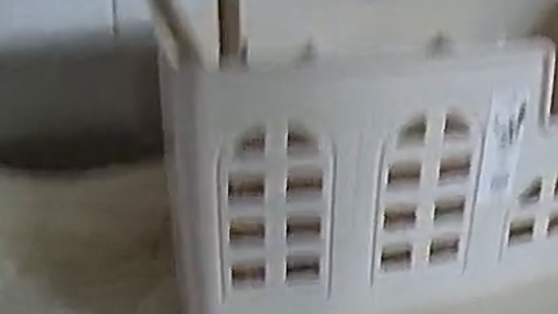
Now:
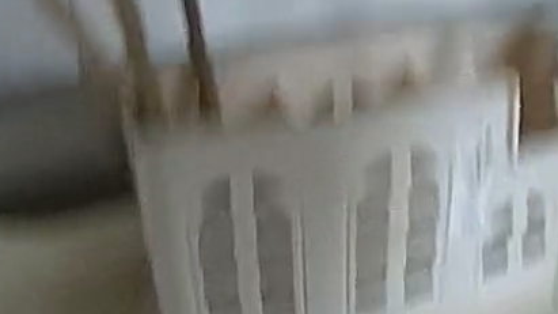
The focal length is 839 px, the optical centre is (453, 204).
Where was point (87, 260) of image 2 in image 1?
[107, 213]
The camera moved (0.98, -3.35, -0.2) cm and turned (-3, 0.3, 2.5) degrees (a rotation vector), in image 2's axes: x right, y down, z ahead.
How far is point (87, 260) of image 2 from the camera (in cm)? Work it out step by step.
In image 1: (107, 213)
Lens distortion: too large to triangulate
Estimated depth ≈ 37.6 cm
